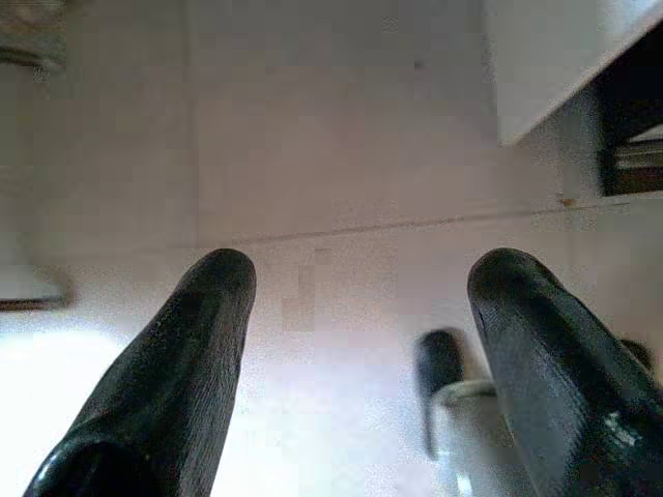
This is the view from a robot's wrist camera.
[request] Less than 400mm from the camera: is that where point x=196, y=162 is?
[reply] No
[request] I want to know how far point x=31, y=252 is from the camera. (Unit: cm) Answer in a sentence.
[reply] The camera is separated from point x=31, y=252 by 81.0cm.
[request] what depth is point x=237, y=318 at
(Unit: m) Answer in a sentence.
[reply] The camera is separated from point x=237, y=318 by 0.087m.
